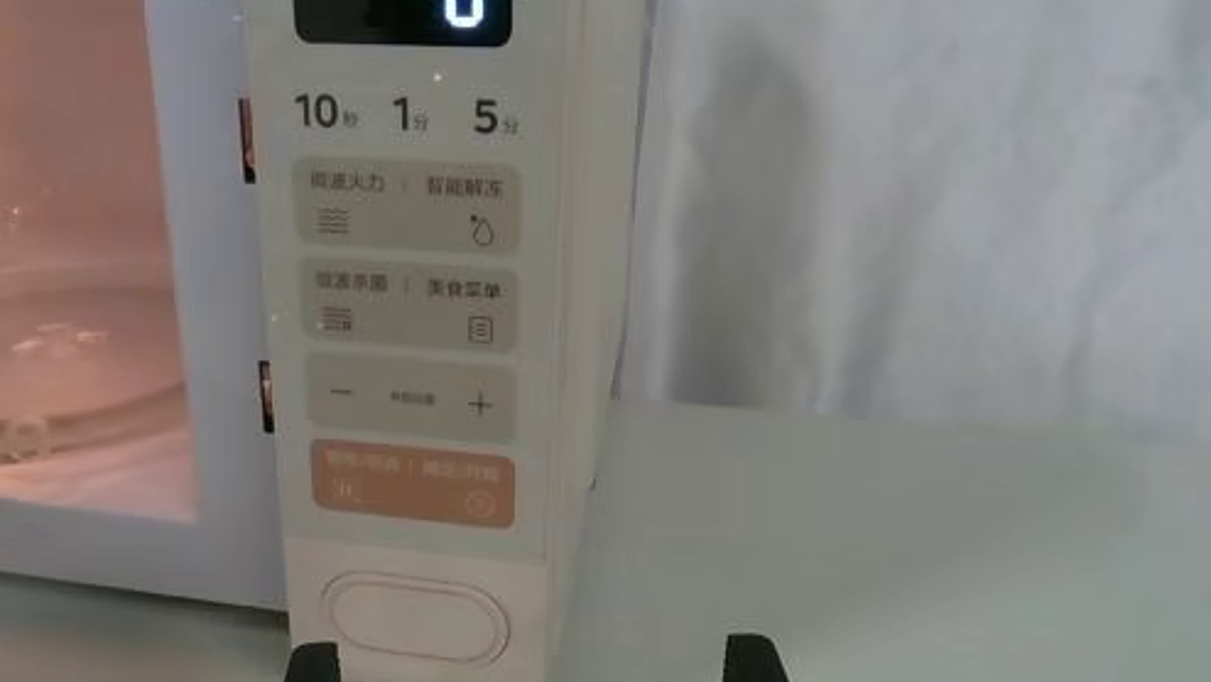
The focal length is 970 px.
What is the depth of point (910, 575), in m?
0.388
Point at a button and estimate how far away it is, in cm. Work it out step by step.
Position in the image: (381, 612)
Edges: (325, 605), (507, 630)
Apparent size = √((507 − 325)² + (630 − 605)²) = 184 px
Real size ≈ 5.6 cm
Depth = focal length × real size / apparent size = 970 × 5.6 / 184 = 29.5 cm
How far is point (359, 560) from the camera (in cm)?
28.6
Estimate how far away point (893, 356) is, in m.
0.584
